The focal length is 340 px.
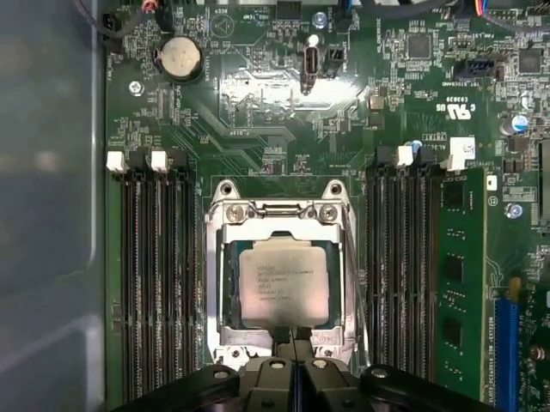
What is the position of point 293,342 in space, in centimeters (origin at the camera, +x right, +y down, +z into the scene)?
(0.9, 5.5, 14.2)

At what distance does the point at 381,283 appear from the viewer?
173 mm

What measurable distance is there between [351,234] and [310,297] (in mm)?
37

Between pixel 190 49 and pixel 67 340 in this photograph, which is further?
pixel 190 49

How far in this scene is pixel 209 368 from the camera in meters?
0.106

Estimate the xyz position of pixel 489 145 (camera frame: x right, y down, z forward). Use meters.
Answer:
(0.113, -0.034, 0.176)

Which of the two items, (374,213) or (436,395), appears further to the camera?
(374,213)

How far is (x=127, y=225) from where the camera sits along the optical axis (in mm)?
172

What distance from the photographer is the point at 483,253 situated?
142mm

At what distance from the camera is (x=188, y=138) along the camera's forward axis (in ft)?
0.574

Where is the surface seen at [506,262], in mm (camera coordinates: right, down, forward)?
(122, 27, 176)

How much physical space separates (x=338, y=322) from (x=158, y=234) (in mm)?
101

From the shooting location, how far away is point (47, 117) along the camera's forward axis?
0.134 m

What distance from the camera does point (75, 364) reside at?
0.155m

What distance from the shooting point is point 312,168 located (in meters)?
0.175

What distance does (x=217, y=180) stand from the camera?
0.175m

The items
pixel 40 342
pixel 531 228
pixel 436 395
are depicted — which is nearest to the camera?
pixel 436 395

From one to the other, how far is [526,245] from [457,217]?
5.4 centimetres

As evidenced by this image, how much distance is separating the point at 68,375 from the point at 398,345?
0.157m

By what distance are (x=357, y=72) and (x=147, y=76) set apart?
10.8 cm

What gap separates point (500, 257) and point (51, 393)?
219mm

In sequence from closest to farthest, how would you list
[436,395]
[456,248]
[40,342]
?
[436,395] < [40,342] < [456,248]
